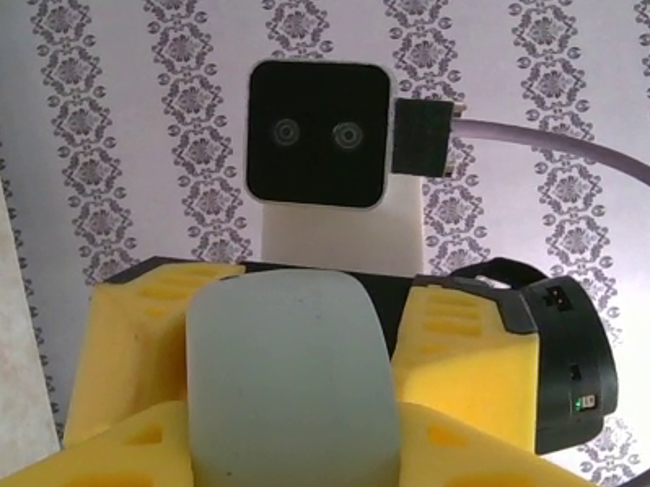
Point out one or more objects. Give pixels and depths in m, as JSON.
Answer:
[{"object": "charging case", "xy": [290, 417], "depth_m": 0.076}]

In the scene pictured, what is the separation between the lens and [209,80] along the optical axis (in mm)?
717

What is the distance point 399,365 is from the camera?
0.104m

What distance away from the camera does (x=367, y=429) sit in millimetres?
78

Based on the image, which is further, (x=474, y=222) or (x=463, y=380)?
(x=474, y=222)

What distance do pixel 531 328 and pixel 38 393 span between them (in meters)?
0.645

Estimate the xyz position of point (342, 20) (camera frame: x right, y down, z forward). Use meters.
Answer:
(0.020, -0.250, 0.709)

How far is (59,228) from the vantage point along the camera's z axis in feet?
2.411

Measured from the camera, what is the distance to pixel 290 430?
75 millimetres

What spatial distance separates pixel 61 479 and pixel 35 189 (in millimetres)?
736

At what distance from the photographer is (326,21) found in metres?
0.709

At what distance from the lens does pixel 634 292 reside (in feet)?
2.458

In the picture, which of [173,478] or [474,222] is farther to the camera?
[474,222]

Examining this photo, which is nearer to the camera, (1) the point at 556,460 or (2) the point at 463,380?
(2) the point at 463,380

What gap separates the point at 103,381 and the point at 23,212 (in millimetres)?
694

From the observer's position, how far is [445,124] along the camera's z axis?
0.184m

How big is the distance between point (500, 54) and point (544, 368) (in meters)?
0.551

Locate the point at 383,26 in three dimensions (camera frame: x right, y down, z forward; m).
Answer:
(0.065, -0.242, 0.710)
